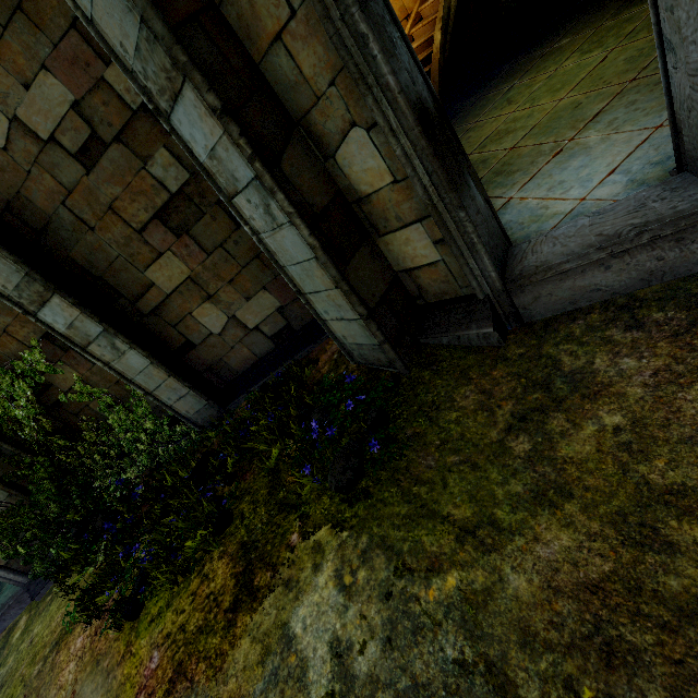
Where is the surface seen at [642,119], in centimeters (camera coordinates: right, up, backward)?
(347, 271, -412)

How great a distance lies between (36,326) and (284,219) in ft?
17.4

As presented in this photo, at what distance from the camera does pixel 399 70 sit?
8.50ft

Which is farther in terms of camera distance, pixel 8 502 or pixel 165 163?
pixel 8 502

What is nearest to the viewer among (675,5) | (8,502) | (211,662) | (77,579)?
(675,5)

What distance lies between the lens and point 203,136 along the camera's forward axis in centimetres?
297

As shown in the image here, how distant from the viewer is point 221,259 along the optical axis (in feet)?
17.2

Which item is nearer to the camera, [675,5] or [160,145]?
[675,5]

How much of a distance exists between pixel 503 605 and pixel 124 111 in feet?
20.3

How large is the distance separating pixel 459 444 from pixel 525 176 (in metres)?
4.14

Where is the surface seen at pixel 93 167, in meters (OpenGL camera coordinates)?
(-3.35, 2.38, -4.57)

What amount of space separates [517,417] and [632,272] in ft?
5.24

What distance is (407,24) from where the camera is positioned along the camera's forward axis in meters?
8.88

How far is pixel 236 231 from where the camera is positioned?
504 cm

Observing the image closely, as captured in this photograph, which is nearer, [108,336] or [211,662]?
[211,662]

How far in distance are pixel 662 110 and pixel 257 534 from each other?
259 inches

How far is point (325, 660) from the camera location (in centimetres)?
249

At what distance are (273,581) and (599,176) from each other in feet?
18.0

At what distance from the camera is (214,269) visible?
17.5 feet

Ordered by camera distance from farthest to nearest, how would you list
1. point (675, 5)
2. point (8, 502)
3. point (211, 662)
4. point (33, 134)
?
point (8, 502), point (33, 134), point (211, 662), point (675, 5)

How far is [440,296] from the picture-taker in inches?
153

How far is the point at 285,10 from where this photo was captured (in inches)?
97.3

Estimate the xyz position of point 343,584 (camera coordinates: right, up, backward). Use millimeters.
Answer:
(-48, -1870, -2777)
